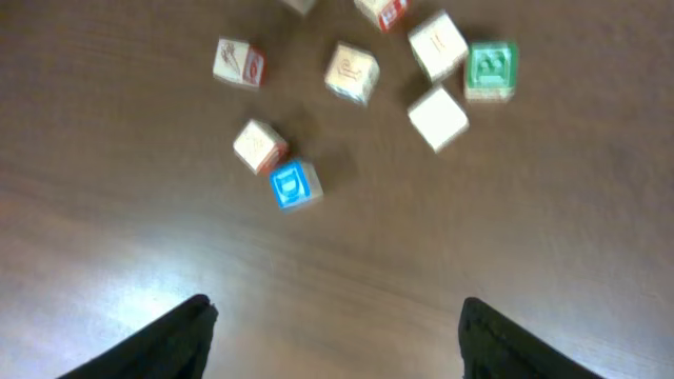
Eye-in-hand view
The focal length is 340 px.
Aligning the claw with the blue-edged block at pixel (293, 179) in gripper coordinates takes 34 mm to the left and 37 mm down.
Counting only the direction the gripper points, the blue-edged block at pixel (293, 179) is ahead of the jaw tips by 181 mm.
